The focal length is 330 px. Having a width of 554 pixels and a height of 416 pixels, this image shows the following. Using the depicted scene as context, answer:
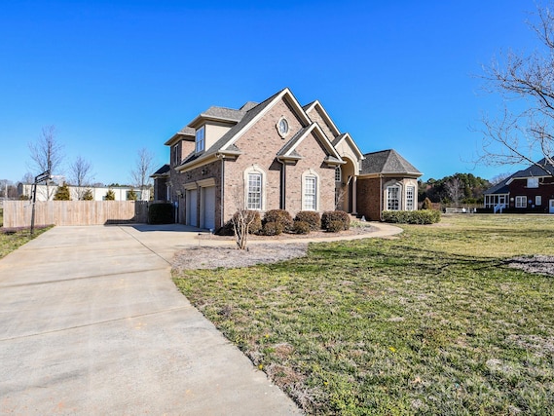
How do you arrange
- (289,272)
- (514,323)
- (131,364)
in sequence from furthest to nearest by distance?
1. (289,272)
2. (514,323)
3. (131,364)

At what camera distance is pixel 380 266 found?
886cm

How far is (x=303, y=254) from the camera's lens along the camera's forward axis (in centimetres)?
1099

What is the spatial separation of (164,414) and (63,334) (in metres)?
2.57

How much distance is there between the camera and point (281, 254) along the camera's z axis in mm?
10921

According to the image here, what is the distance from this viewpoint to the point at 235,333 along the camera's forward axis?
437 centimetres

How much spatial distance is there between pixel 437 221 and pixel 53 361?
2615 centimetres

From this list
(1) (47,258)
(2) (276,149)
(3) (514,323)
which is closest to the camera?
(3) (514,323)

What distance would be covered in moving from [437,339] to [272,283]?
11.7 feet

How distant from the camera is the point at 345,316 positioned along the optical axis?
498 cm

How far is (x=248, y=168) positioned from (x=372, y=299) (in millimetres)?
12297

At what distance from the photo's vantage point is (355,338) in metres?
4.15

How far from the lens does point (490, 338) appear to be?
4179 mm

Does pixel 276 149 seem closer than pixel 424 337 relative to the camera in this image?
No

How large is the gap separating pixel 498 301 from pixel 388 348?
3136 millimetres

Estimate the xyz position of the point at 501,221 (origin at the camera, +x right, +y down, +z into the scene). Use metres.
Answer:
(18.91, 1.14, 27.83)

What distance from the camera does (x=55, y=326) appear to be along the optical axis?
15.6 ft

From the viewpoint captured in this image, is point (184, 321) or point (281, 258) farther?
point (281, 258)

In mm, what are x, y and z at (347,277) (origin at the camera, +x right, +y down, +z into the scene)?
(1606, 1579, 7602)

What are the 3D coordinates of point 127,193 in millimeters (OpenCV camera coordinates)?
(-23910, -2345, 53275)

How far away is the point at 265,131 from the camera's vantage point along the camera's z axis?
1772 centimetres

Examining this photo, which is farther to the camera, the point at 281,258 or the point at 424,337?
the point at 281,258

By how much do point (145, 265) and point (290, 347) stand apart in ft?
20.4
